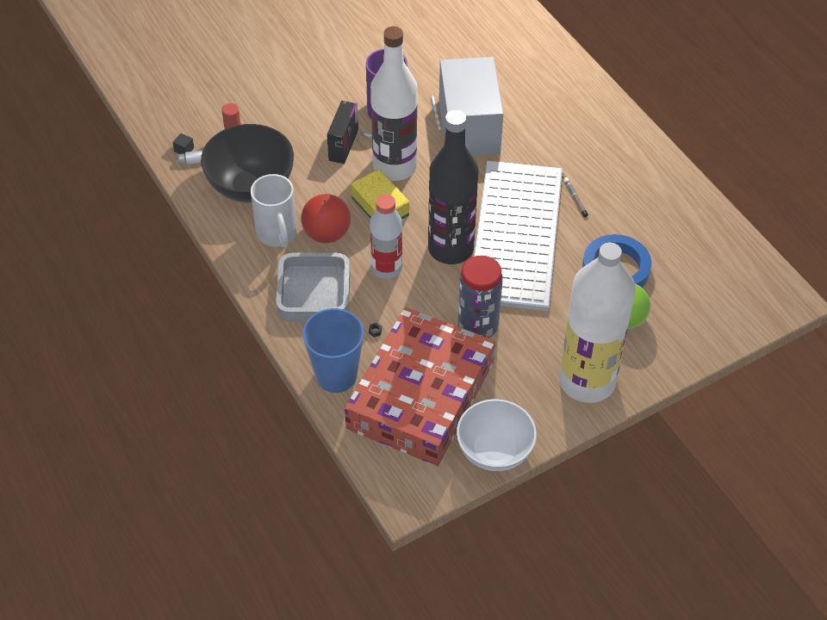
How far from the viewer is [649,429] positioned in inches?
121.54

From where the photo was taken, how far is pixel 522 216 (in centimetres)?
237.1

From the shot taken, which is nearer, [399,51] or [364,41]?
[399,51]

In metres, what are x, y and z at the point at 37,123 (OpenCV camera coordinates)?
(-0.958, -0.475, 3.633)

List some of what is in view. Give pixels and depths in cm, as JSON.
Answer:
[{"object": "bottle", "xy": [452, 195], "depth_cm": 219.5}, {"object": "pencil", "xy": [575, 195], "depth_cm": 240.8}]

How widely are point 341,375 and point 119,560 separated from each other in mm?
998

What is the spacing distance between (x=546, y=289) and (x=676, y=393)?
267 millimetres

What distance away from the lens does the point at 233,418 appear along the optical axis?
122.05 inches

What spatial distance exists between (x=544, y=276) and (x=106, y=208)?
152.2 cm

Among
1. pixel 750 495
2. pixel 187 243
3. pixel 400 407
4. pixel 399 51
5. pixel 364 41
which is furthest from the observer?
pixel 187 243

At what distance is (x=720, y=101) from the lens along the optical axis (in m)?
3.688

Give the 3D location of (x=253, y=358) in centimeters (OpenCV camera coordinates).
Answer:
(-35.8, 10.9, 319.6)

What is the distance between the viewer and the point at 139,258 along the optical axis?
3368 millimetres

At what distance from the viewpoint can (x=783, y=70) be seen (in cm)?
375.7

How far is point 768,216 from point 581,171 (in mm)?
1152

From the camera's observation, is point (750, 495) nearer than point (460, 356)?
No

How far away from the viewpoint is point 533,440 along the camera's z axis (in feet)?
6.799

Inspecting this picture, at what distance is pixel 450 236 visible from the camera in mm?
2272
